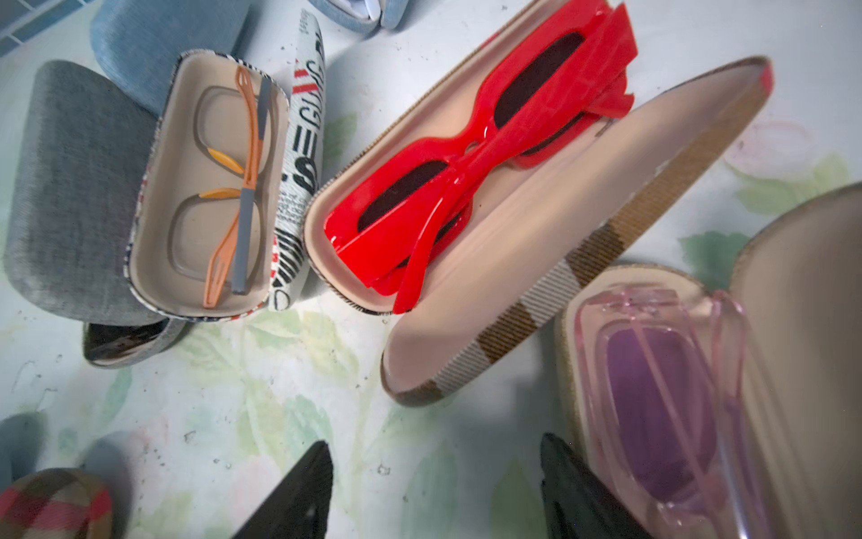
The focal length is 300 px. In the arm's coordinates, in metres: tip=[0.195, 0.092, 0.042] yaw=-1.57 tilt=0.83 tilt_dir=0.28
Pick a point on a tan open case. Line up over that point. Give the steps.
Tan open case: pixel (765, 298)
Going straight down, the gripper lands at: (460, 435)
Gap right in the image ≈ 0.118 m
Gap up in the image ≈ 0.049 m
Image right, in the arm's axes = (cos(yaw), sin(yaw)) = (cos(-1.57), sin(-1.57)) = (0.001, -1.000)
Image up, in the arm's axes = (-sin(yaw), cos(yaw)) = (1.000, 0.001)
Move = gap right * image right + gap up * image up = 0.118 * (0.001, -1.000) + 0.049 * (1.000, 0.001) = (0.049, -0.118) m
Target = tip + move = (0.195, 0.092) + (0.049, -0.118) = (0.244, -0.026) m
Distance to move = sqrt(0.049^2 + (-0.118)^2) = 0.128 m
Lined up to begin with (within 0.02 m)? 0.128 >= 0.02, so no
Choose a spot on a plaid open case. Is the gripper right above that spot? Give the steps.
Plaid open case: pixel (536, 289)
Going straight down, the gripper lands at: (460, 435)
Gap right in the image ≈ 0.033 m
Gap up in the image ≈ 0.041 m
Image right, in the arm's axes = (cos(yaw), sin(yaw)) = (cos(-1.57), sin(-1.57)) = (0.001, -1.000)
Image up, in the arm's axes = (-sin(yaw), cos(yaw)) = (1.000, 0.001)
Move = gap right * image right + gap up * image up = 0.033 * (0.001, -1.000) + 0.041 * (1.000, 0.001) = (0.041, -0.033) m
Target = tip + move = (0.195, 0.092) + (0.041, -0.033) = (0.236, 0.059) m
Distance to move = sqrt(0.041^2 + (-0.033)^2) = 0.053 m
Lined up (within 0.02 m)? 0.053 >= 0.02, so no
